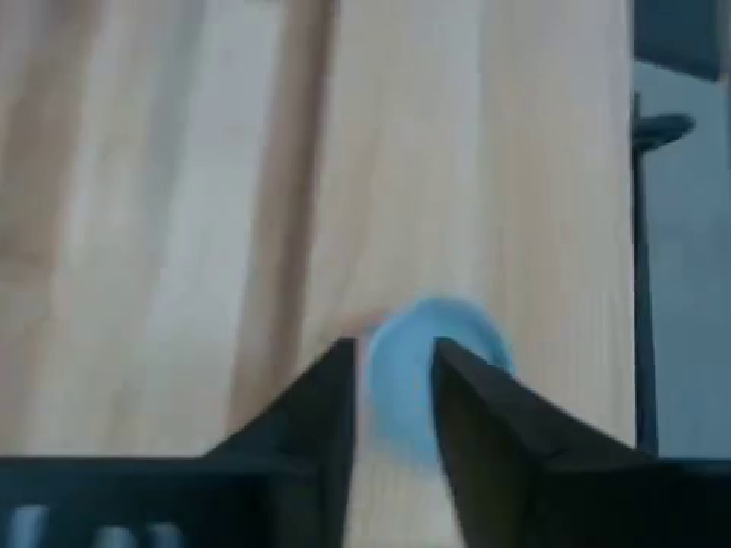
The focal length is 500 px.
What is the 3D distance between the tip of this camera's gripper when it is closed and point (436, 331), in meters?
0.100

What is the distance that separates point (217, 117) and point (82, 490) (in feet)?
0.937

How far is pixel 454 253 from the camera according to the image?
282 mm

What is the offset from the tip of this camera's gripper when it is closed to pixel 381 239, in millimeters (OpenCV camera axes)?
(2, -38, 158)

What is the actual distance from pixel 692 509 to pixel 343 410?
44mm

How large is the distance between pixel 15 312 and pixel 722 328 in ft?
5.861

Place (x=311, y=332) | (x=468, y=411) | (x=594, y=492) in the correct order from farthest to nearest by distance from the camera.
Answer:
(x=311, y=332) > (x=468, y=411) > (x=594, y=492)

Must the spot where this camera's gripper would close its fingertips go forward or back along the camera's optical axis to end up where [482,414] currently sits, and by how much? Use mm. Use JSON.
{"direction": "back", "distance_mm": 33}

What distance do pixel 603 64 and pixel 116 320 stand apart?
35.6 centimetres

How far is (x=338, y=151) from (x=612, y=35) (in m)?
0.237

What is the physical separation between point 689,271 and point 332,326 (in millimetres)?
1587

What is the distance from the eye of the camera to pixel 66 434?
0.782ft

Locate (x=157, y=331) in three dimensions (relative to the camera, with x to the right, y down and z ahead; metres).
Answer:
(-0.112, 0.031, 0.261)

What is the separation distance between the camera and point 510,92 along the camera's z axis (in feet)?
1.034

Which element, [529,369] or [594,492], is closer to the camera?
[594,492]

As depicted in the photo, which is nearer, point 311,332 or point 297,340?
point 311,332

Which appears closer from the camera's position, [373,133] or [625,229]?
[373,133]

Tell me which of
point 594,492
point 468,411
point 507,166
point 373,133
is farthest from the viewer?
point 507,166

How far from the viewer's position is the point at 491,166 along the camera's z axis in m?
0.300

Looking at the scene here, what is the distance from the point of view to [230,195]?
0.286 meters

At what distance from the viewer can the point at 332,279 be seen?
0.834ft

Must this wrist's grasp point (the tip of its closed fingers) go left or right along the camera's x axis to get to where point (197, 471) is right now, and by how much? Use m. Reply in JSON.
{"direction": "left", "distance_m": 0.018}

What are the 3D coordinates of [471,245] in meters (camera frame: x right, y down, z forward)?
(0.060, -0.016, 0.287)

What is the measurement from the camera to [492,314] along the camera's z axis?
285mm

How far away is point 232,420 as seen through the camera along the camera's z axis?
0.268 meters

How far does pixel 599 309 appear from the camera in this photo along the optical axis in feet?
1.033

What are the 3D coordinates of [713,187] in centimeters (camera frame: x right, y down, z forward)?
(109.7, -27.2, 159.5)
